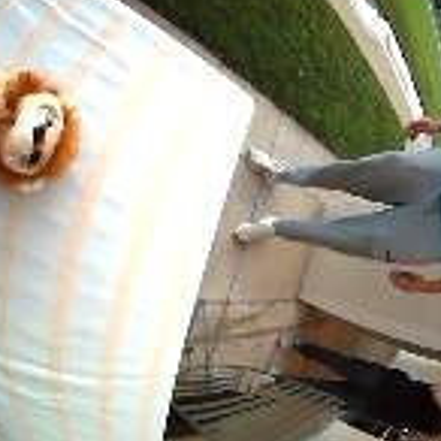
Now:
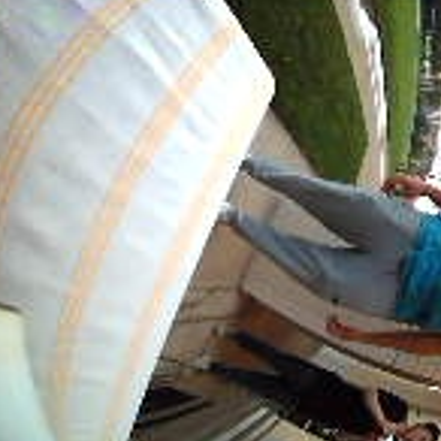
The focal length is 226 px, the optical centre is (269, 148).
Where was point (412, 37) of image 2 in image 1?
[427, 20]
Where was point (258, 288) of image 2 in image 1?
[318, 296]
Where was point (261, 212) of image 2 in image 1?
[309, 216]
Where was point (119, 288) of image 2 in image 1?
[162, 238]
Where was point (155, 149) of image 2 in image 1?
[177, 152]
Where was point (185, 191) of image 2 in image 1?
[199, 176]
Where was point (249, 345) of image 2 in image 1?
[314, 355]
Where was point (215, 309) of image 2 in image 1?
[276, 321]
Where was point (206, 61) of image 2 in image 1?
[198, 98]
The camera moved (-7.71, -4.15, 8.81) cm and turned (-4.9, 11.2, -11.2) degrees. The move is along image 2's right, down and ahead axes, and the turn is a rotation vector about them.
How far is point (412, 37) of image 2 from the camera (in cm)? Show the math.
In image 1: (427, 20)
Lens distortion: too large to triangulate
Estimated depth ≈ 442.7 cm
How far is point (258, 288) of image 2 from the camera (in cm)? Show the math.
In image 1: (318, 296)
Lens distortion: too large to triangulate
Estimated depth ≈ 145.1 cm
